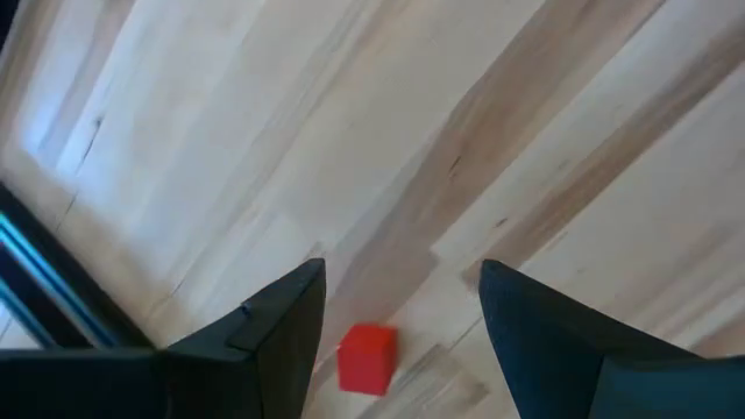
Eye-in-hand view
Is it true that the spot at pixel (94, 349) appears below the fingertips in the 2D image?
Yes.
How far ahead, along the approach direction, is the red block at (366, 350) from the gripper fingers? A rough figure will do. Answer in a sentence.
Ignoring sideways offset, the red block at (366, 350) is ahead of the fingertips along the approach axis by 8cm.
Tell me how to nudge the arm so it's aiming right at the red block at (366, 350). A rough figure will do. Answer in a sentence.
The lateral and vertical move bringing the gripper in line with the red block at (366, 350) is 2cm to the left and 9cm down.
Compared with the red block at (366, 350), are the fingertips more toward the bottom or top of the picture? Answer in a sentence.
The fingertips are nearer the top of the picture than the red block at (366, 350).
